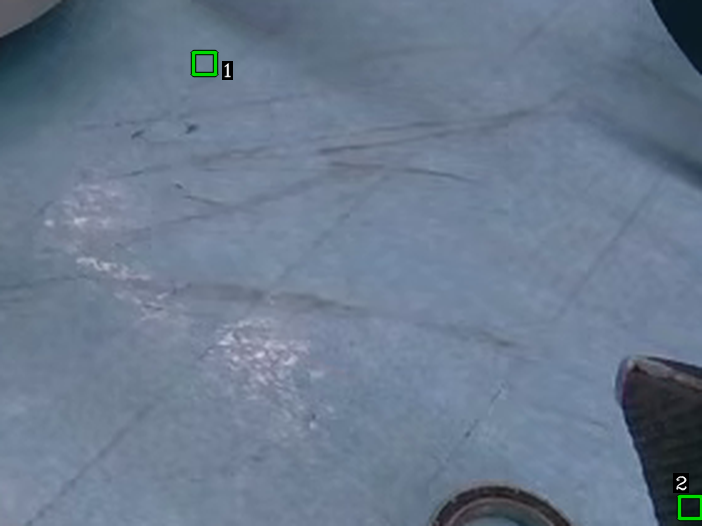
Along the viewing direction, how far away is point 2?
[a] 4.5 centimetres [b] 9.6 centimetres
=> [b]
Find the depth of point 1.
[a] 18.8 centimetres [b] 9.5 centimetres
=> [a]
